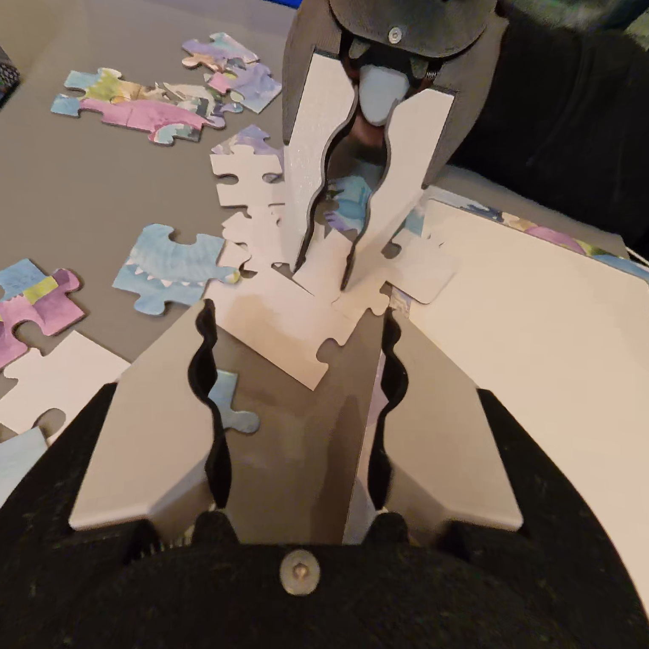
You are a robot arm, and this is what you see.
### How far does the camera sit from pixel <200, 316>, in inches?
4.7

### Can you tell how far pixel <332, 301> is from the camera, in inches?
8.0

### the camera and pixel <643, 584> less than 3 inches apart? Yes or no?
No.

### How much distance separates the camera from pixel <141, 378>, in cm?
8.9

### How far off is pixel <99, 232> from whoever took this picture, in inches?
7.3

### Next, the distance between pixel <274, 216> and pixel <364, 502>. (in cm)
17.2

